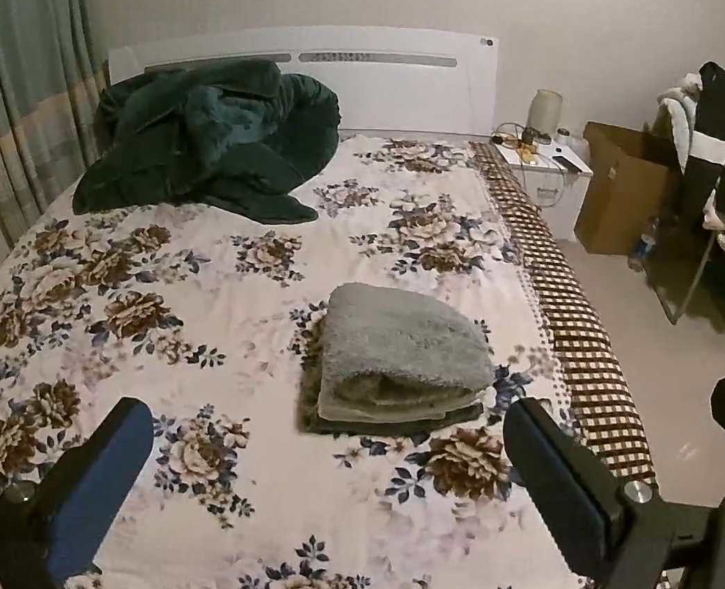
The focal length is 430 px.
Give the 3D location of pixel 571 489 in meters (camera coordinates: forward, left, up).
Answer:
(0.088, -0.052, -0.048)

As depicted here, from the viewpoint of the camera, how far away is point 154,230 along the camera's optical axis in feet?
3.756

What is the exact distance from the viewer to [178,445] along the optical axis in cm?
69.0

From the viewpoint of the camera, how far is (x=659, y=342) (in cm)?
162.4

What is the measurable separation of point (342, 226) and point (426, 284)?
322mm

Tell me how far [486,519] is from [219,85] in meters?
1.506

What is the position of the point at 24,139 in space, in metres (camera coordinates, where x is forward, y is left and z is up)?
(1.142, 1.249, 0.570)

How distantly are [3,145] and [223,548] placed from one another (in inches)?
57.81

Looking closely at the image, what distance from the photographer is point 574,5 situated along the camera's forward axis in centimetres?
148.7

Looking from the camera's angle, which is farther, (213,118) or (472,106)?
(472,106)

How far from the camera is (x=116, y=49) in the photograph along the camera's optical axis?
151.7cm

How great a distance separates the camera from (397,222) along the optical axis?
1246mm

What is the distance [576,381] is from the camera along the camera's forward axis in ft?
2.700

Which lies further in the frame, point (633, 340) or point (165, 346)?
point (633, 340)

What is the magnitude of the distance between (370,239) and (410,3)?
1.167m

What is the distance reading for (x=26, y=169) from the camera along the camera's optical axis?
1.191 meters

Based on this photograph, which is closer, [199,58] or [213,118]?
[213,118]

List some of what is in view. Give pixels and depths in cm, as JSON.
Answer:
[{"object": "towel", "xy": [396, 353], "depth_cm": 68.8}, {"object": "flowered bed", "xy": [253, 555], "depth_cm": 57.7}]
